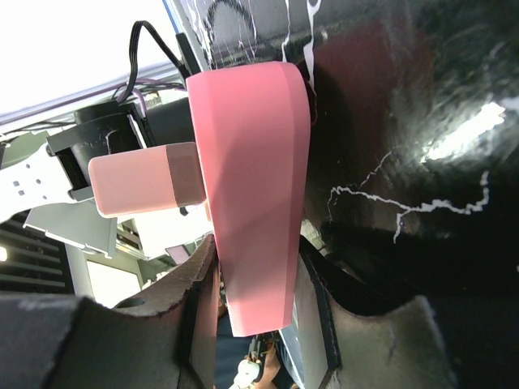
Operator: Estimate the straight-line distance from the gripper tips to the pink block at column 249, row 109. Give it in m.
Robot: Around 0.08 meters
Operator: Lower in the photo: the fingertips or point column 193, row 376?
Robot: Point column 193, row 376
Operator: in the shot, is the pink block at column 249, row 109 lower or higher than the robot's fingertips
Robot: Higher
